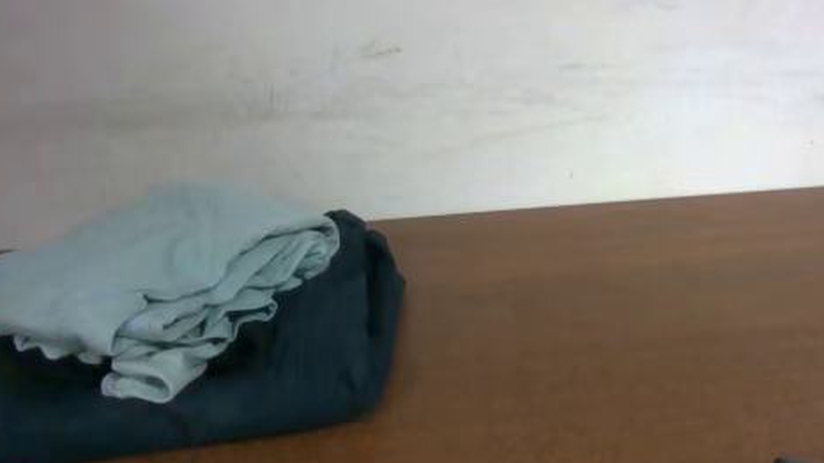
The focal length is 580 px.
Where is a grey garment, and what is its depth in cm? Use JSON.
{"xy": [140, 290], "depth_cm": 32.3}
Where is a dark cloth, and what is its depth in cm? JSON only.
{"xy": [18, 417], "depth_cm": 31.2}
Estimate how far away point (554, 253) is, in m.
0.534
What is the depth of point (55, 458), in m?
0.317
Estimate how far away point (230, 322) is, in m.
0.351
